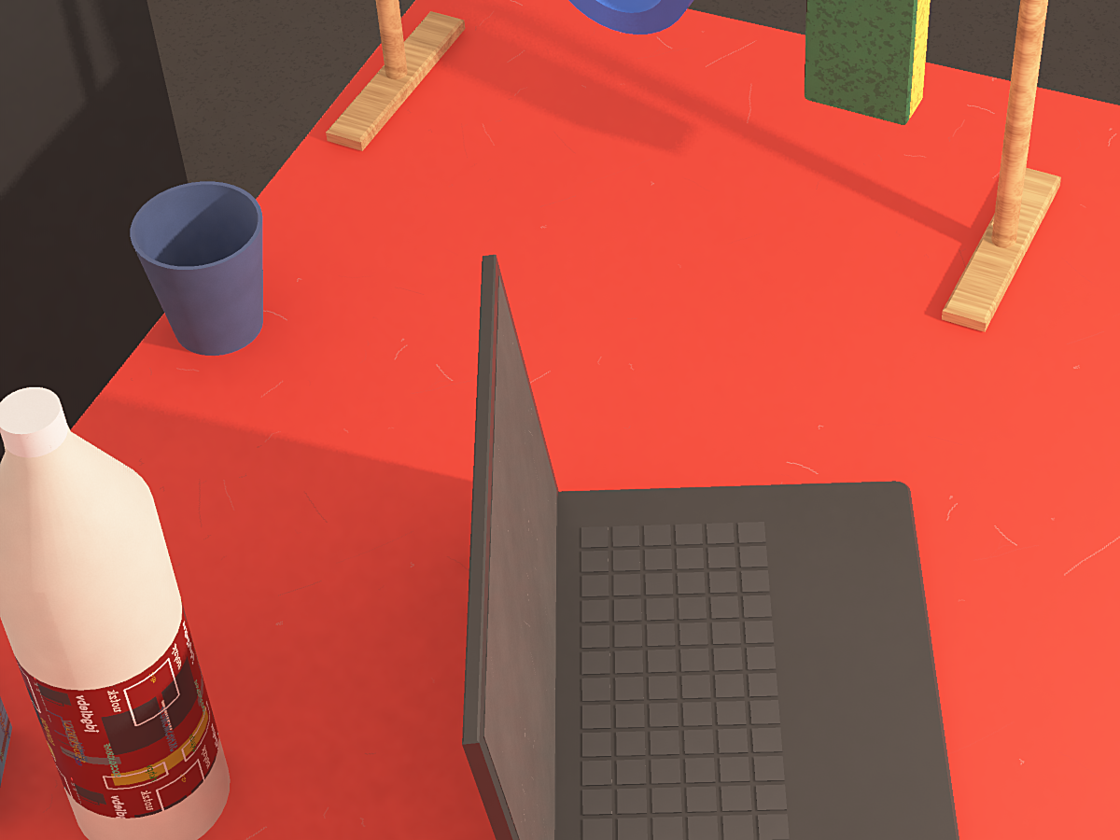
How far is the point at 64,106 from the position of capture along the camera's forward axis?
1.923 meters

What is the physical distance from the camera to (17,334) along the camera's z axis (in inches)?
76.79

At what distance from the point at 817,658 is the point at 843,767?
76mm

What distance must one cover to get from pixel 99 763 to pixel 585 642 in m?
0.293

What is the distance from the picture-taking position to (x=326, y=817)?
1.231 meters

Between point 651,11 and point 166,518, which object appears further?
point 651,11

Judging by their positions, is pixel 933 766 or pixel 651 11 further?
pixel 651 11

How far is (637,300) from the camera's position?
1.504m

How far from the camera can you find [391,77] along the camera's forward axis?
1664 mm

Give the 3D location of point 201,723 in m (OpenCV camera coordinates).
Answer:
(-0.191, 0.162, 1.182)

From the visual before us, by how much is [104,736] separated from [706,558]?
383 mm

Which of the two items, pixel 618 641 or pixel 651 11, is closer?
pixel 618 641

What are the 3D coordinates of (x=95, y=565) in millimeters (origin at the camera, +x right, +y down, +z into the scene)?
(-220, 69, 1051)

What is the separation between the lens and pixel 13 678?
1.309 m

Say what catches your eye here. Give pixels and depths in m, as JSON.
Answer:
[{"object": "bottle", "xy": [103, 634], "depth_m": 1.079}]

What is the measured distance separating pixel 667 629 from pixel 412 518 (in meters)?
0.187

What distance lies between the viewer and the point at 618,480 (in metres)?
1.392

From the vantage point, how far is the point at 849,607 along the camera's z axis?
1.298m
